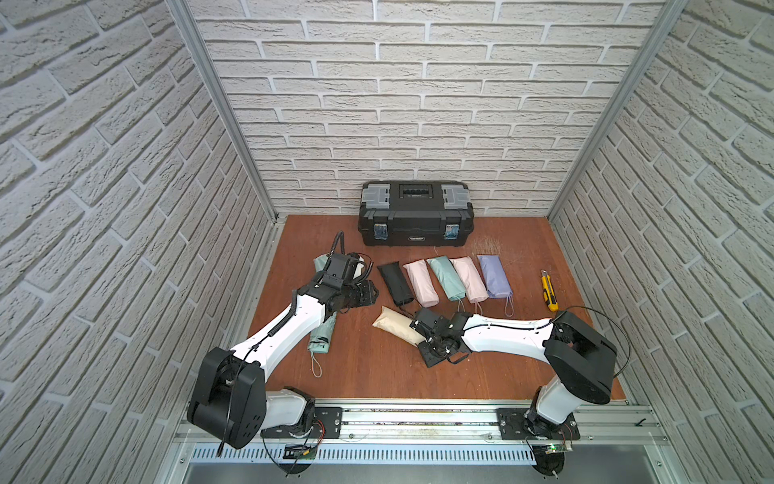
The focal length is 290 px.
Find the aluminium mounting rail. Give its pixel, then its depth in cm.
(409, 435), 74.6 cm
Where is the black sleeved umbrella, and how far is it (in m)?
(393, 276), 1.018 m
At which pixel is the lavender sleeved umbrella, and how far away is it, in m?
(497, 284), 0.994 m
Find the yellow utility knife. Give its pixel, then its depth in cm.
(549, 295), 98.3 cm
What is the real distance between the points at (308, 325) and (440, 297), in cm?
51.4
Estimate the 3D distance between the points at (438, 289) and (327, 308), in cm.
50.0
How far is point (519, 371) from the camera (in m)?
0.845
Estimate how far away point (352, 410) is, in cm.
78.8
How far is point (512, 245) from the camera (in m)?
1.140
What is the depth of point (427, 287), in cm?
97.2
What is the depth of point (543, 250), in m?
1.131
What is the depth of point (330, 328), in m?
0.887
